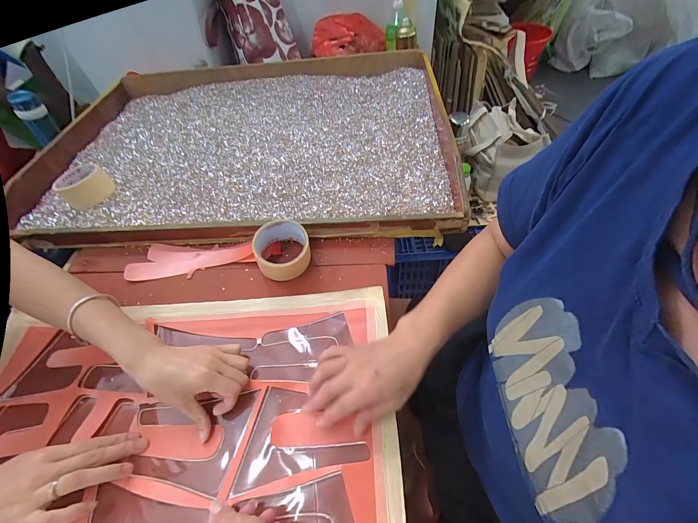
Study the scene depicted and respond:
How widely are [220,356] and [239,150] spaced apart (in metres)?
0.516

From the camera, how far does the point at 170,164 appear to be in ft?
2.404

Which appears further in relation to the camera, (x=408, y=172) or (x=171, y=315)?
(x=408, y=172)

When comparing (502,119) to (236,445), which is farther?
(502,119)

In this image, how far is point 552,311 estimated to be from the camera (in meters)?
0.249

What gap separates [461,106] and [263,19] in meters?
0.901

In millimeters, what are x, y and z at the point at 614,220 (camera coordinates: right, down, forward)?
(186, -29, 217)

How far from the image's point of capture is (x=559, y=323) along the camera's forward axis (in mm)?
241

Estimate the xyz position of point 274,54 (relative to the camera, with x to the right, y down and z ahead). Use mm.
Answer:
(-263, -730, 1092)

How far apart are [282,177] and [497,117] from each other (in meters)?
0.700

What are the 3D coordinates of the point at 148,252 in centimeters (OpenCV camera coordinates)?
(-36.6, -1.6, 56.4)

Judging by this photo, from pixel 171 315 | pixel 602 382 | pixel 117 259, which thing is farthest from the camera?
pixel 117 259

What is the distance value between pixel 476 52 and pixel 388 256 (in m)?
1.154

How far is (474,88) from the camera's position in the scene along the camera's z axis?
1.361m

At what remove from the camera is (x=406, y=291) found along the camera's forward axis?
1.020m

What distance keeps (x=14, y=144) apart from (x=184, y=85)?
2.495 ft

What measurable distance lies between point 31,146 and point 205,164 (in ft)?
3.289

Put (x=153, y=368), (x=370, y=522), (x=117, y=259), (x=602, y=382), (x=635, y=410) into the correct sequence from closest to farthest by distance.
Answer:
(x=635, y=410)
(x=602, y=382)
(x=370, y=522)
(x=153, y=368)
(x=117, y=259)

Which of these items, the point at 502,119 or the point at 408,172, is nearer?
the point at 408,172

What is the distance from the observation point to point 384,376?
1.074 feet

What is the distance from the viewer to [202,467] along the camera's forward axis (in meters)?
0.359

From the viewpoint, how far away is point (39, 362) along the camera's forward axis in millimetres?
452

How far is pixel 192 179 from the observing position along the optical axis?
0.689m
